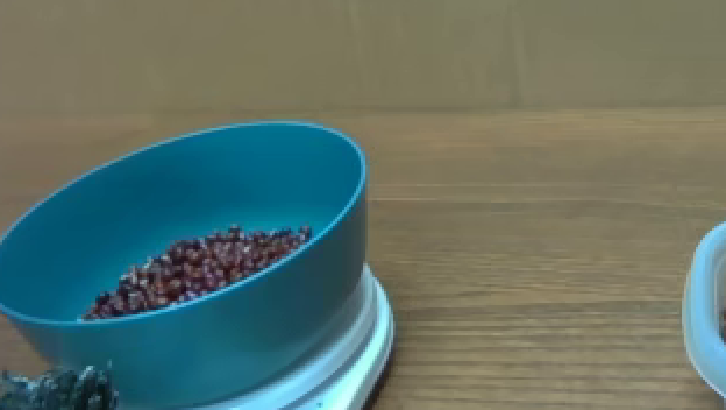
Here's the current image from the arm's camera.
From the camera's point of view, which is nearer: the spot at (280, 243) or the spot at (178, 96)? -> The spot at (280, 243)
How distant is the spot at (105, 213) from the spot at (178, 96)? -> 0.384 meters
Which of the spot at (592, 199) or the spot at (440, 1) is the shorter distance from the camera? -> The spot at (592, 199)
From the camera, how far is the spot at (634, 297)? -> 0.395 meters
